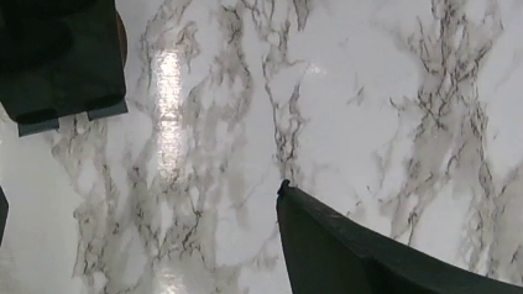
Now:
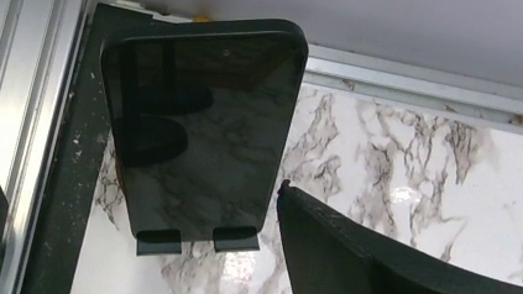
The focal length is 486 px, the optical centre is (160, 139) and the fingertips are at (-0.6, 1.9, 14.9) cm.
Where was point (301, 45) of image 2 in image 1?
out of view
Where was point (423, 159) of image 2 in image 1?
[268, 13]
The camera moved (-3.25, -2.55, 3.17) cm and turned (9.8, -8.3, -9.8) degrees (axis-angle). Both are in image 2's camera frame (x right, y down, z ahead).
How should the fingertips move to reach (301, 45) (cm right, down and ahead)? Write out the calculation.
Same point in image 1: out of view, so can't triangulate
Depth ~ 15.9 cm
Right of the camera = (x - centre x) * depth / focal length = (301 - 160) * 15.9 / 486 = 4.6 cm
Down from the camera = (y - centre y) * depth / focal length = (45 - 139) * 15.9 / 486 = -3.1 cm
Offset = (right, down, depth) - fingertips = (4.6, -3.1, 15.9) - (-0.6, 1.9, 14.9) = (5.2, -5.0, 1.0) cm
Would the fingertips close on that exact spot? no
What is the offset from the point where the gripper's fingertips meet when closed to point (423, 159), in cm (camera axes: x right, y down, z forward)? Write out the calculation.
Same point in image 1: (268, 13)
Lens distortion: small
Corrected for the turn = (268, 13) rotated by (-9.8, 8.3, 9.8) degrees = (354, 121)
Parallax in x = 354 - 423 = -69 px
Pixels from centre = 354 - 160 = 194 px
Depth = (focal length * move right - pixels from centre * move ahead) / parallax = (486 * (-3.25) - 194 * 3.17) / (-69) = (-1579.5 - 614.98) / (-69) = -2194.48 / (-69) = 31.8 cm
Right of the camera ~ 17.4 cm
Down from the camera ~ 1.4 cm
Offset = (right, down, depth) - fingertips = (17.4, 1.4, 31.8) - (-0.6, 1.9, 14.9) = (18.0, -0.5, 16.9) cm
Would the fingertips close on that exact spot? no
